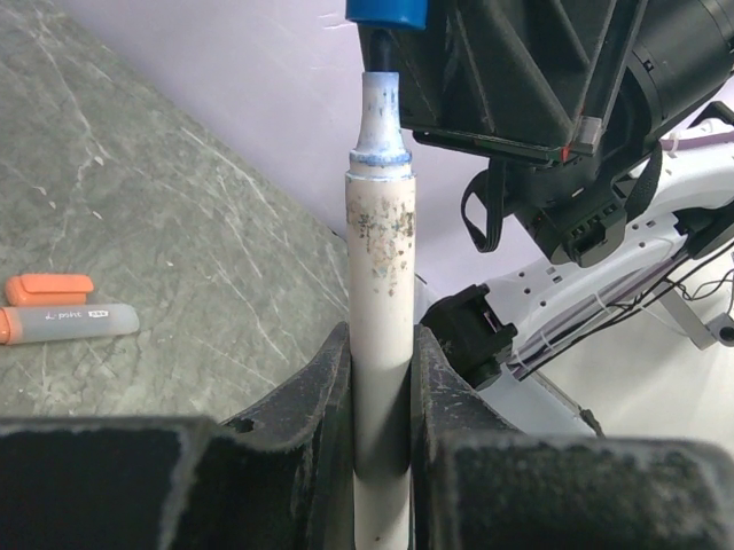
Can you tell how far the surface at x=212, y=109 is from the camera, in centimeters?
Around 69.2 centimeters
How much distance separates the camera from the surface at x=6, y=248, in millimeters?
Around 351 millimeters
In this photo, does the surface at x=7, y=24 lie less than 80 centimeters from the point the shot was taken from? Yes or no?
Yes
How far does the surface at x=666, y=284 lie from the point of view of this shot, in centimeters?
Around 72.9 centimeters
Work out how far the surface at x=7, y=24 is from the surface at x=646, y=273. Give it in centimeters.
Around 80.3 centimeters
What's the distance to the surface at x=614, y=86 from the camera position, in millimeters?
Around 147 millimeters
